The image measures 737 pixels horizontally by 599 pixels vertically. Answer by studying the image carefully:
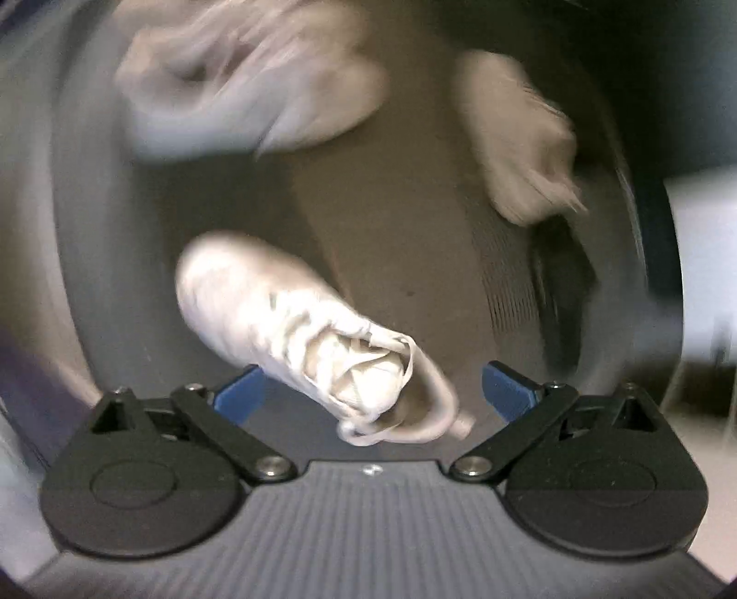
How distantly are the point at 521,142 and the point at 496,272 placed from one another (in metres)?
0.18

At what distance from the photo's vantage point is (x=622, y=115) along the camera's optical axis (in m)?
0.70

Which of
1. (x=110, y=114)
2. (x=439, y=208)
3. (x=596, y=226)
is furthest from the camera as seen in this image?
(x=596, y=226)

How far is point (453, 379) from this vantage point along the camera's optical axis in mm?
412

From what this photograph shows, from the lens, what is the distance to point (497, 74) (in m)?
0.40

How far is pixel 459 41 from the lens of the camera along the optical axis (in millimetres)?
410

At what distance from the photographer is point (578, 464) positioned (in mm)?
53

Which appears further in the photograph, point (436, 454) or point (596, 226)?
point (596, 226)

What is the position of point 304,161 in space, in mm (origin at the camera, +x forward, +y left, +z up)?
(317, 72, 130)

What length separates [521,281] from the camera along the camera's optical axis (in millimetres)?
464

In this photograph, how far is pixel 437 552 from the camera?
40 millimetres

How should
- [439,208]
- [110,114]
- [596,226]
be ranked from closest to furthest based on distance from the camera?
[110,114]
[439,208]
[596,226]

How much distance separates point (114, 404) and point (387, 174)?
341mm

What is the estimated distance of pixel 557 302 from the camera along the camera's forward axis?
47.2 cm

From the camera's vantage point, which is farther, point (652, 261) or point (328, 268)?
point (652, 261)

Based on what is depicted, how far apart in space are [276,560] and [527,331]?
0.50m

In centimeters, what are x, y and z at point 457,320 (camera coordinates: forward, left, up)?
(41.0, -9.9, -3.4)

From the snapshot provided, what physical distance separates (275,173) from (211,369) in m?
0.19

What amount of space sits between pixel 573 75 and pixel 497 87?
1.282ft

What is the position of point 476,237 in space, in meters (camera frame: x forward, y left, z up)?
(0.421, -0.128, 0.071)

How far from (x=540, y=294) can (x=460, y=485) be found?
1.594ft

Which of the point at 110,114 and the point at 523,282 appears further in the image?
the point at 523,282

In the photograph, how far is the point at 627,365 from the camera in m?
0.68
